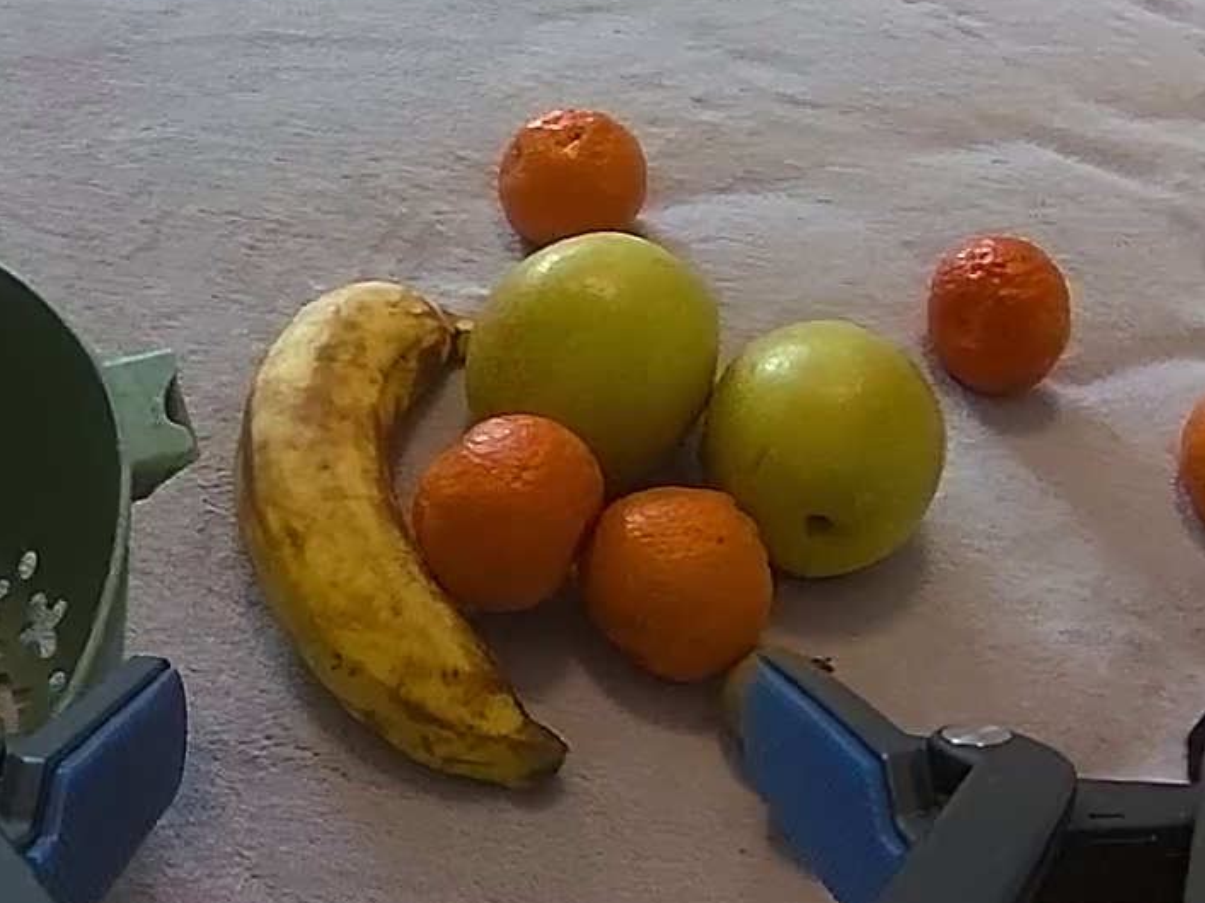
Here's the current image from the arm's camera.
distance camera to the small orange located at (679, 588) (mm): 283
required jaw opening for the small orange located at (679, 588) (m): 0.045
